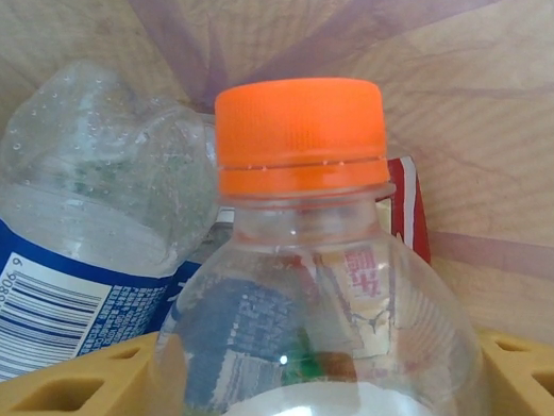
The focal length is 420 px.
Pulled directly away from the camera, would the orange cap at pixel <301, 135> lead the way ahead of the crushed blue-labelled bottle at pixel <91, 221>? no
After applying np.flipud to the image, which would appear higher, the orange cap at pixel <301, 135> or the crushed blue-labelled bottle at pixel <91, 221>? the crushed blue-labelled bottle
A laser rangefinder at the camera fires one pulse that strikes both the orange cap at pixel <301, 135> and the crushed blue-labelled bottle at pixel <91, 221>. Does the reflection off the orange cap at pixel <301, 135> come back earlier? yes
A tray lid slides in from the camera's right side. Which is hidden last: the orange cap at pixel <301, 135> or the crushed blue-labelled bottle at pixel <91, 221>? the crushed blue-labelled bottle
Moving the center of a region of interest from the orange cap at pixel <301, 135> over to the crushed blue-labelled bottle at pixel <91, 221>, is the horizontal move to the left or right? left
